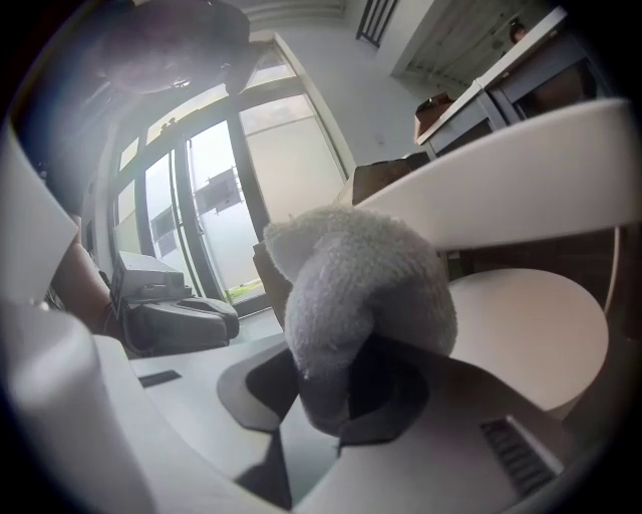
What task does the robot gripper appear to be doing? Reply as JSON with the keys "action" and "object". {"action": "holding", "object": "fuzzy grey item"}
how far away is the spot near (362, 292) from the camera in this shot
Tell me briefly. The spot near (362, 292) is at a depth of 64 mm.
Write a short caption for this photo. Gripper with a fuzzy grey item indoors
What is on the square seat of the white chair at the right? The white seat at the right is rounded, not square, and it looks empty.
